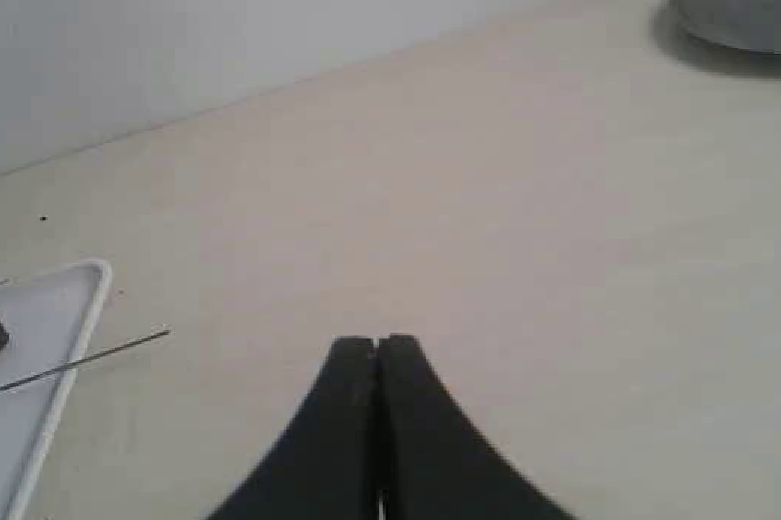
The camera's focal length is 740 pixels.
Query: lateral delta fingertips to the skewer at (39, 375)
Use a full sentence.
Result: In the left-right direction, the skewer at (39, 375) is displaced from the claw by 180 millimetres left.
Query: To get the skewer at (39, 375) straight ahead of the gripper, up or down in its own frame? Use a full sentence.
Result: To aim directly at the skewer at (39, 375), the end effector must shift, in its own frame, down.
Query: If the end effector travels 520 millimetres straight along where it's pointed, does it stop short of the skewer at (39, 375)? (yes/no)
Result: no
